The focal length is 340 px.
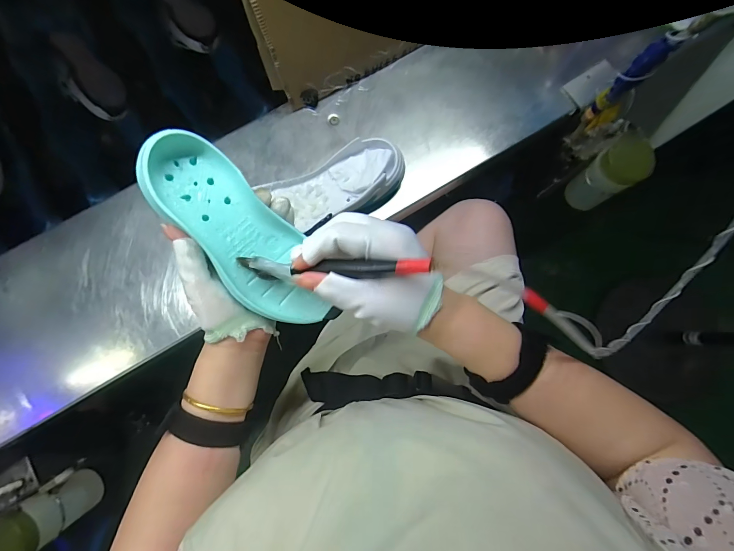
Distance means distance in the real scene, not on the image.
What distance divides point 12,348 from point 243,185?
0.446 metres

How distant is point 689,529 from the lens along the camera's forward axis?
180mm

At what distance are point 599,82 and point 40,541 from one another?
103.5 centimetres

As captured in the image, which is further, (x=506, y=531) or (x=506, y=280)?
(x=506, y=280)

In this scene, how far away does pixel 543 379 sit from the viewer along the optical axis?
0.253 m

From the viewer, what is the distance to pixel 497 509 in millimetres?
167

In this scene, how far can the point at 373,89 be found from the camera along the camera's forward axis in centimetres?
51.4

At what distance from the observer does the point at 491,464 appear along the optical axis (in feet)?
0.620

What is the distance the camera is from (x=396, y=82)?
51.6 centimetres

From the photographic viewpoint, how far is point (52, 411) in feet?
1.461

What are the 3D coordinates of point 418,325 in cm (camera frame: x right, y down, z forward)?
(3.8, 3.7, 25.0)

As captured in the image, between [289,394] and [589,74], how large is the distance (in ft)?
2.117

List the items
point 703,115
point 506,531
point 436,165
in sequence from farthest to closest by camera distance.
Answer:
point 703,115 → point 436,165 → point 506,531

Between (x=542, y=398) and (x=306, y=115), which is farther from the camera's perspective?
(x=306, y=115)

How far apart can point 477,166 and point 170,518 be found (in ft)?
1.737

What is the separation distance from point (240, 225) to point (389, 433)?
0.679ft

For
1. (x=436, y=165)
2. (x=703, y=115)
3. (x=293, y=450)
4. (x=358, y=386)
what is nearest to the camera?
(x=293, y=450)

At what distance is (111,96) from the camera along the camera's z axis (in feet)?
1.673

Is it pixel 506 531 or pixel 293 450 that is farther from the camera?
pixel 293 450

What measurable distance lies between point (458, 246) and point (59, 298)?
0.567 m

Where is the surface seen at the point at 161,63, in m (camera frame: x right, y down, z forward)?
(-0.336, -0.348, 0.555)

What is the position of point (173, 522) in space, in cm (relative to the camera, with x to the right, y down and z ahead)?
(-14.7, 18.8, 25.9)

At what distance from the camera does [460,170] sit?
49.5cm
